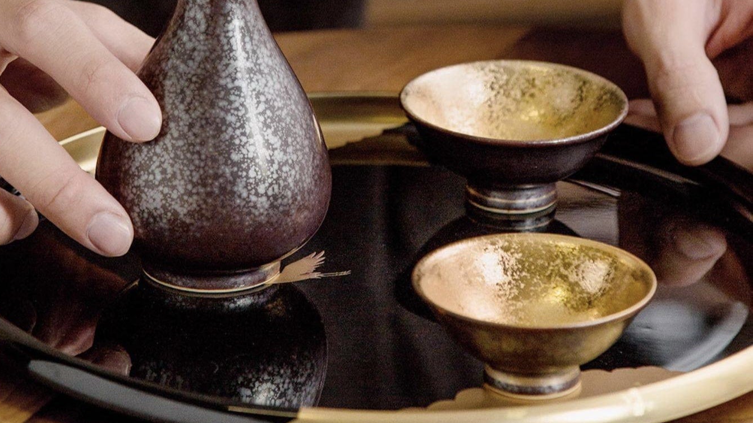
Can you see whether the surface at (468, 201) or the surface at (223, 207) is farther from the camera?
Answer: I think the surface at (468, 201).
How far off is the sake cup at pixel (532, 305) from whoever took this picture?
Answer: Maybe 20.9 inches.
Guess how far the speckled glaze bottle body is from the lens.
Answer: Close to 21.4 inches.
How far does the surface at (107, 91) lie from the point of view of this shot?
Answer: That's 21.3 inches.
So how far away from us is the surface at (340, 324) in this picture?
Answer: Around 21.1 inches.
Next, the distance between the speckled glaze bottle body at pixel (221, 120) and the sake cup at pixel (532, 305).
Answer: Close to 4.6 inches.
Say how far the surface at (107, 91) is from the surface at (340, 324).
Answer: approx 4.2 inches
